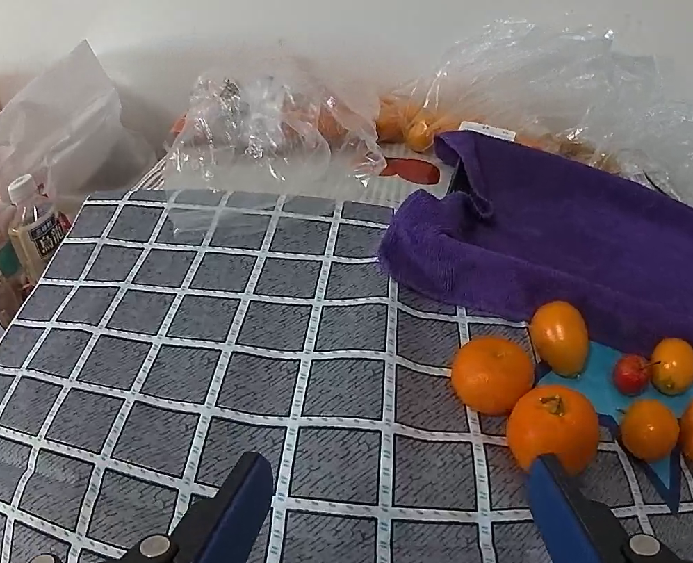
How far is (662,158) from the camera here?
1.263 ft

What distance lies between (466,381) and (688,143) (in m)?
0.45

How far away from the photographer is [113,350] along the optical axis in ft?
0.70

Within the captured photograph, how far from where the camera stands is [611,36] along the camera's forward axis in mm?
302

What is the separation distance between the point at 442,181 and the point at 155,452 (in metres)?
0.32

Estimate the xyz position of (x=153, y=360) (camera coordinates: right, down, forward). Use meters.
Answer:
(-0.104, 0.038, 0.209)

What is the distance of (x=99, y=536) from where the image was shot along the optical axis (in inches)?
5.17

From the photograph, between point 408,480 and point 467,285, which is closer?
point 408,480

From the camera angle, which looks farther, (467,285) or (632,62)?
(632,62)

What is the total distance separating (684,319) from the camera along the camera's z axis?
19.8 centimetres

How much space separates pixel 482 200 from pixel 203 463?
0.856 ft

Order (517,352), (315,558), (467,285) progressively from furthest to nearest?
(467,285) > (517,352) > (315,558)

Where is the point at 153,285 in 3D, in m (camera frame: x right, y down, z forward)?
(-0.123, -0.001, 0.253)

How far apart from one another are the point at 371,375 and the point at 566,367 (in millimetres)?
104

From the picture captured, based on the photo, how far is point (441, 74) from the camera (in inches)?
16.27

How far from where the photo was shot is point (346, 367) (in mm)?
205

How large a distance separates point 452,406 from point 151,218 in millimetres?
247

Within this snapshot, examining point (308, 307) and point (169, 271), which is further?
point (169, 271)

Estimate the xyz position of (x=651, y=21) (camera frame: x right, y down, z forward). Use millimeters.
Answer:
(347, -342, 350)

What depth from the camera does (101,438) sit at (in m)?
0.17

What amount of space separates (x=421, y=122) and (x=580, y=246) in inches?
8.20

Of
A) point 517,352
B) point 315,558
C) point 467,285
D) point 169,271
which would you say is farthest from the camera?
point 169,271

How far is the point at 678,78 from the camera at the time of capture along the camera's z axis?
0.38m
